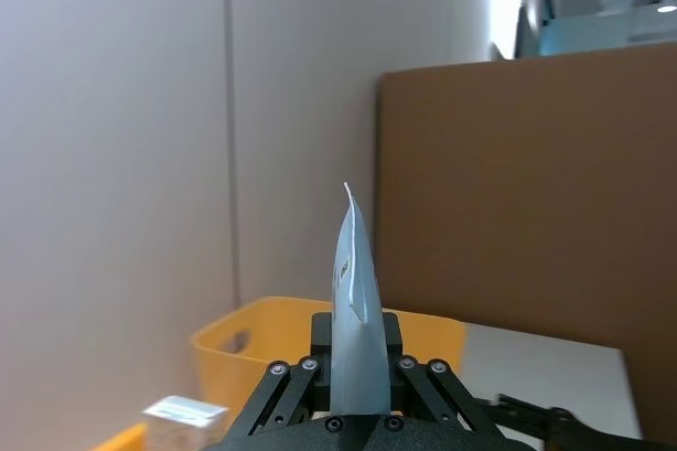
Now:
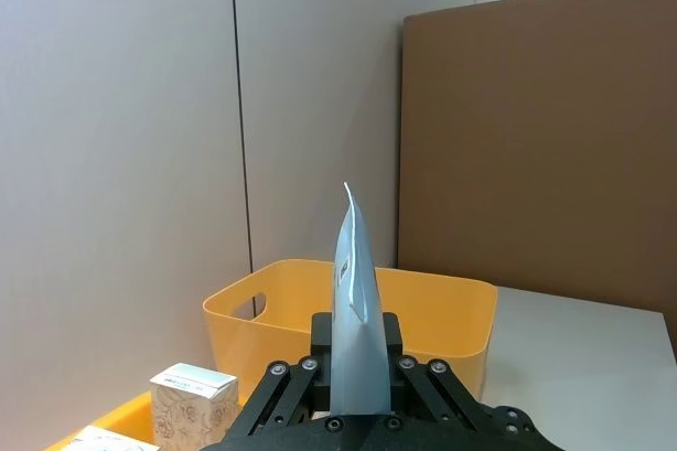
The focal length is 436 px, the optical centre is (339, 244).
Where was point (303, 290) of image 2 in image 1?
[285, 326]
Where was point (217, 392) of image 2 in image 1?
[209, 422]
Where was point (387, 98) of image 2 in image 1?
[365, 146]
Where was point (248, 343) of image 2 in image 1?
[235, 377]
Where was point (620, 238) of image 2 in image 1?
[578, 279]
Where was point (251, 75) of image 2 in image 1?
[242, 128]
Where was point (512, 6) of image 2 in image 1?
[477, 69]
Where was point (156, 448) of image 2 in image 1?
out of view
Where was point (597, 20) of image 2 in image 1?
[551, 85]
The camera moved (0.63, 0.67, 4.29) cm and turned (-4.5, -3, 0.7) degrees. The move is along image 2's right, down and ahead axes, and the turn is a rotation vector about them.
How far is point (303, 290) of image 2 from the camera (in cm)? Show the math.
Match in image 1: (285, 326)
Lens distortion: small
Without the rotation = (285, 326) rotated by (4.5, 3, -0.7) degrees = (309, 291)
Shift in x = 309 − 303 = 6 px, too small to triangulate
Depth ≈ 62.4 cm
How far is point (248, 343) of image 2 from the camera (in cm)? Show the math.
Match in image 1: (235, 377)
Lens distortion: small
Without the rotation = (235, 377) rotated by (4.5, 3, -0.7) degrees = (262, 340)
Shift in x = 262 − 248 = 14 px
Pixels from centre = 262 − 339 = -77 px
Depth = (focal length × move right − pixels from centre × move ahead) ÷ shift = (436 × 0.63 − (-77) × 4.29) ÷ 14 = (274.68 − (-330.33)) ÷ 14 = 605.01 ÷ 14 = 43.2 cm
